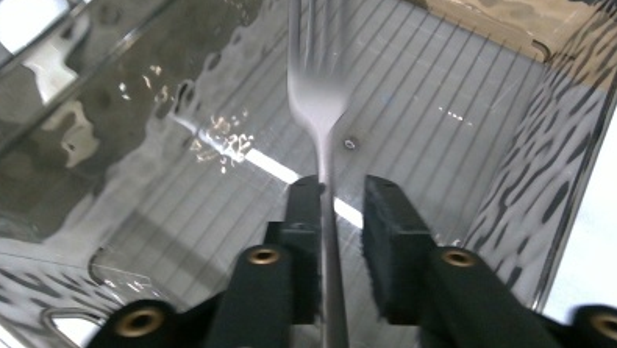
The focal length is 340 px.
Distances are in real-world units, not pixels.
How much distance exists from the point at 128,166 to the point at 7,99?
6.1 cm

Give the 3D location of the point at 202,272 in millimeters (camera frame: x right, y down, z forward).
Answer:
(-51, 47, 162)

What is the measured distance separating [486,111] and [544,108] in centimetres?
3.1

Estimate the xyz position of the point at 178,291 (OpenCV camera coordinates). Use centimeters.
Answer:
(-6.1, 5.5, 15.9)

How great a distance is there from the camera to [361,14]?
0.724 feet

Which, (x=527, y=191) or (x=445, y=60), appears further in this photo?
(x=445, y=60)

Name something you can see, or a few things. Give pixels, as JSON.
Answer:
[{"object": "metal fork", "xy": [317, 91]}]

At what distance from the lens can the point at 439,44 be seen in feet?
0.70

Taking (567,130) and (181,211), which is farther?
(181,211)

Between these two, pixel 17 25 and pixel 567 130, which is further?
pixel 17 25

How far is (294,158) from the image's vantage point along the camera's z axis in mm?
183

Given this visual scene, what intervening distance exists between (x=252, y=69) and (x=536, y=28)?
0.17m

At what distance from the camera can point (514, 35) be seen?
20.8cm

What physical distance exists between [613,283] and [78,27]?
0.25 m

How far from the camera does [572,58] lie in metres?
0.17

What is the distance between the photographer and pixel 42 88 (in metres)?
0.11

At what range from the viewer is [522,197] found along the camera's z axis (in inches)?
5.26

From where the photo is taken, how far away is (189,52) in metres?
0.16
